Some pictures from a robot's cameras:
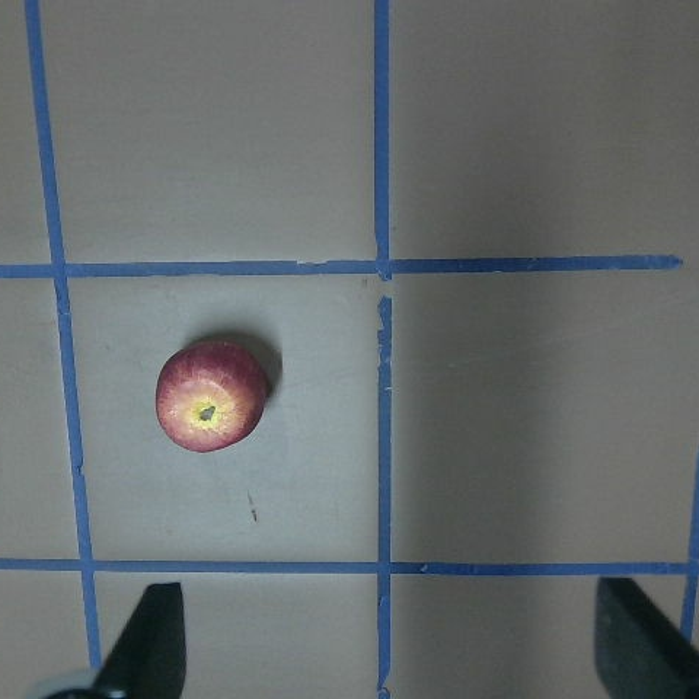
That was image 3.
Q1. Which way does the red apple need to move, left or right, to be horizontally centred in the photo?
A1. right

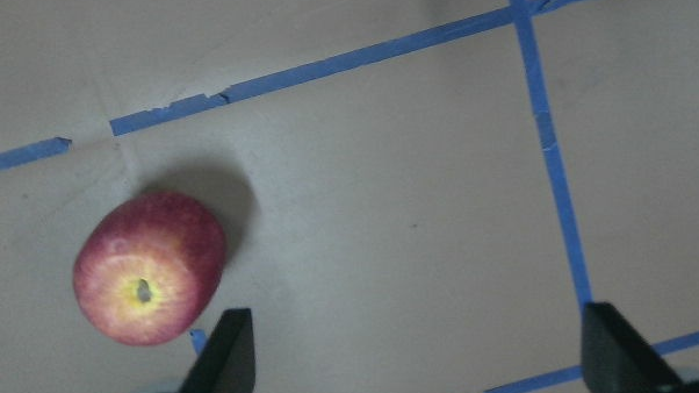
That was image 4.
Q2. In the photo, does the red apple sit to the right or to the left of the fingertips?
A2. left

